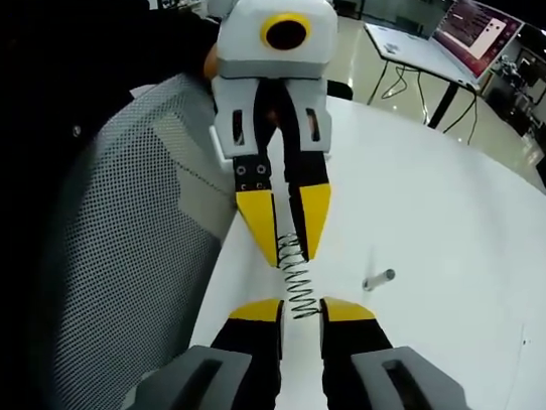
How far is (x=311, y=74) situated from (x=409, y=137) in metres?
0.351

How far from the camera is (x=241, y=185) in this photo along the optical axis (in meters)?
0.130

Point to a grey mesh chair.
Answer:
(135, 231)

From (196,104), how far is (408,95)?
224.3cm

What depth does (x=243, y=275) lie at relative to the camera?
238 mm

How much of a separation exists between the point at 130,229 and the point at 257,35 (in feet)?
0.652

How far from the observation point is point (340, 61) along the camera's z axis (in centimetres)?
205.0

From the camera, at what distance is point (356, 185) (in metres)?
0.300

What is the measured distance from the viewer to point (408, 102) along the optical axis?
5.073 feet

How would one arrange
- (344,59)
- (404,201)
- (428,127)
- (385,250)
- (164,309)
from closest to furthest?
(164,309), (385,250), (404,201), (428,127), (344,59)

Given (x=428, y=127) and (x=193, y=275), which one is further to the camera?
(x=428, y=127)

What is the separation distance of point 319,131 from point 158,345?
282mm

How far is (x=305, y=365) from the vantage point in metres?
0.179

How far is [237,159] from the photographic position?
129mm

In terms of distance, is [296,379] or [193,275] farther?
[193,275]

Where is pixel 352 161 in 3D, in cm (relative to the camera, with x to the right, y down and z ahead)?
(12.7, -7.1, 32.6)

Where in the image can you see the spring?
(296,271)

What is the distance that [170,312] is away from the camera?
0.718 ft

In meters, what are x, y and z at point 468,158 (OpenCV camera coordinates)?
(0.463, -0.116, 0.341)
